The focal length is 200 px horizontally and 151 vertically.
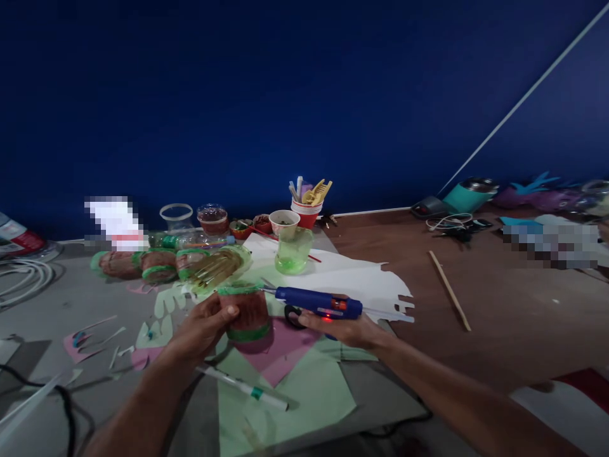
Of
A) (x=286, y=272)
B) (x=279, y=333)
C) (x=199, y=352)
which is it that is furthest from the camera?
(x=286, y=272)

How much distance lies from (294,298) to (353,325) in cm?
7.5

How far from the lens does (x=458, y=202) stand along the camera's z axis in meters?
0.645

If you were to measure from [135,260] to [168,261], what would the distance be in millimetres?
62

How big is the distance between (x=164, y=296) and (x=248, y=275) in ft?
0.541

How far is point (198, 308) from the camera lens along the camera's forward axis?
0.857 feet

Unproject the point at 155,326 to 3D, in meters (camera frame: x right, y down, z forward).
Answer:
(-0.247, 0.217, 0.305)

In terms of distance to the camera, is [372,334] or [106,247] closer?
[372,334]

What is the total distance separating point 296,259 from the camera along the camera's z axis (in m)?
0.418

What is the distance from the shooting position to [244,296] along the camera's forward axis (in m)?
0.260

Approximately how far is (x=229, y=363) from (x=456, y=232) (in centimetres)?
65.4

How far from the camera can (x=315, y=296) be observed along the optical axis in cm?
24.8

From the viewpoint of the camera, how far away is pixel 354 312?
0.236 metres

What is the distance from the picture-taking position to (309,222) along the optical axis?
0.521 m

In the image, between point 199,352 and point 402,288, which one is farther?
point 402,288

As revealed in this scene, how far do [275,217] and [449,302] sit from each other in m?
0.420

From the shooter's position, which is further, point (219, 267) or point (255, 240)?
point (255, 240)

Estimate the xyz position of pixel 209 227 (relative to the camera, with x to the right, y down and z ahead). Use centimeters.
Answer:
(-22.5, -0.2, 45.2)

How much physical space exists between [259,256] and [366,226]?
32.1cm

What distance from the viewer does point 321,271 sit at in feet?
1.444

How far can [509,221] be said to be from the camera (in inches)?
26.74

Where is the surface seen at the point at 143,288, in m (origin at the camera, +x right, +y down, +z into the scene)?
(-0.316, 0.158, 0.359)

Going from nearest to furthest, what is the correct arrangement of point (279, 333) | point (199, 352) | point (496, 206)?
point (199, 352)
point (279, 333)
point (496, 206)
